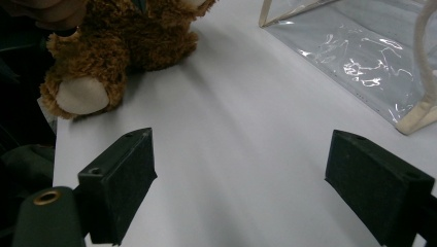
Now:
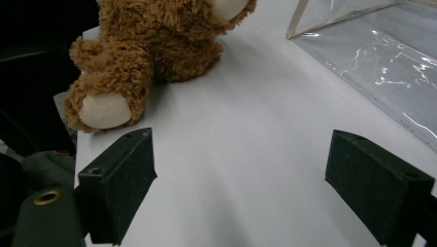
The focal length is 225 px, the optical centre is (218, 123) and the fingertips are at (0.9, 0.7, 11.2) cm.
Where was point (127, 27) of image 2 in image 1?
[101, 16]
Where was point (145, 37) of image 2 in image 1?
[119, 25]
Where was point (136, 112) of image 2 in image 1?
[113, 97]
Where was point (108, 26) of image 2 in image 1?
[83, 16]
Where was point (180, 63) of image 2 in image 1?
[156, 50]
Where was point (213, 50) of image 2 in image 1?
[188, 39]
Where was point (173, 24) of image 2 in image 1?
[145, 11]
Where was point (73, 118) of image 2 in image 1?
[51, 104]
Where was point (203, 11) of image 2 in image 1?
out of view
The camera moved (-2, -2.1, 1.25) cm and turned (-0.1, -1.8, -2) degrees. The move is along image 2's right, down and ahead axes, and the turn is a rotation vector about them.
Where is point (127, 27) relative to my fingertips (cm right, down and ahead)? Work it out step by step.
Same point in image 1: (101, 16)
Lens distortion: small
With the camera's turn undone = (101, 16) rotated by (0.1, 1.8, 2) degrees = (113, 13)
Parallax in x = 113 - 127 = -14 px
Pixels from centre = 113 - 218 = -105 px
Depth = (focal length * move right - pixels from centre * move ahead) / parallax = (225 * (-2) - (-105) * 1.25) / (-14) = (-450 - (-131.25)) / (-14) = -318.75 / (-14) = 22.8 cm
Right of the camera ~ -9.3 cm
Down from the camera ~ -9.9 cm
Offset = (right, down, depth) - fingertips = (-9.3, -9.9, 22.8) - (0.9, 0.7, 11.2) = (-10.2, -10.6, 11.6) cm
Between the fingers? no
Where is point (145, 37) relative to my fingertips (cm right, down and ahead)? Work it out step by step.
Same point in image 1: (119, 25)
Lens distortion: small
With the camera's turn undone = (119, 25) rotated by (0.1, 1.8, 2) degrees = (131, 23)
Parallax in x = 131 - 145 = -14 px
Pixels from centre = 131 - 218 = -87 px
Depth = (focal length * move right - pixels from centre * move ahead) / parallax = (225 * (-2) - (-87) * 1.25) / (-14) = (-450 - (-108.75)) / (-14) = -341.25 / (-14) = 24.4 cm
Right of the camera = (x - centre x) * depth / focal length = (145 - 218) * 24.4 / 225 = -7.9 cm
Down from the camera = (y - centre y) * depth / focal length = (37 - 123) * 24.4 / 225 = -9.3 cm
Offset = (right, down, depth) - fingertips = (-7.9, -9.3, 24.4) - (0.9, 0.7, 11.2) = (-8.8, -10.0, 13.2) cm
Between the fingers? no
